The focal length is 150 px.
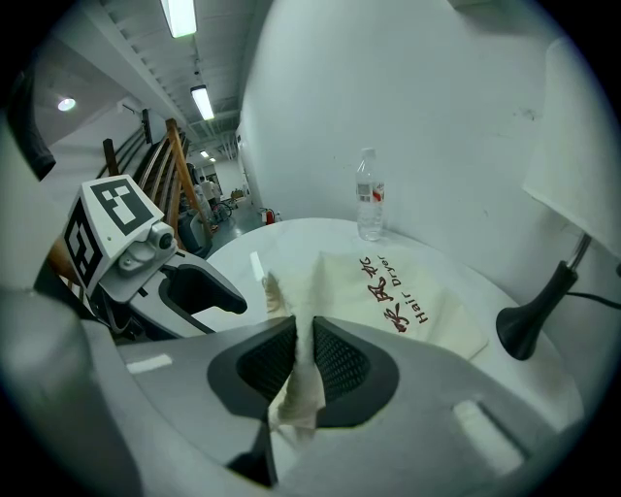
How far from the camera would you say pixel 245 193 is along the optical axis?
3.922m

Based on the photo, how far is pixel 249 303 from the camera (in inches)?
10.47

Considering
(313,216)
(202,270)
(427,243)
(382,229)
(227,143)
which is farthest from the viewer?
(227,143)

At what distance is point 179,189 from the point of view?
72.54 inches

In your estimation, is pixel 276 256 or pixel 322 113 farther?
pixel 322 113

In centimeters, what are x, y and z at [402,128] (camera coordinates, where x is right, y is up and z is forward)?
(21.7, 27.6, 25.6)

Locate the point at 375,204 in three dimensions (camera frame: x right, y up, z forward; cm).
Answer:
(15.6, 9.8, 32.1)

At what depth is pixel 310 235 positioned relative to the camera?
18.09 inches

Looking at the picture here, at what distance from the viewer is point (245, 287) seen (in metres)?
0.305

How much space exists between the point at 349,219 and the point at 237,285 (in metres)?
0.465

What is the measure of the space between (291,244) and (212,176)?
4649 mm

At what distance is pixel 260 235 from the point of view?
518 mm

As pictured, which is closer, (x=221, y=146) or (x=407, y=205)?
(x=407, y=205)

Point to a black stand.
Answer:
(529, 325)

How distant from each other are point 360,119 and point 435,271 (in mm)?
447

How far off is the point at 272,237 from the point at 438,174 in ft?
1.604

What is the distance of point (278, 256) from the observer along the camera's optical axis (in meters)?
0.387

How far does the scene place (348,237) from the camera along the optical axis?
0.413 meters
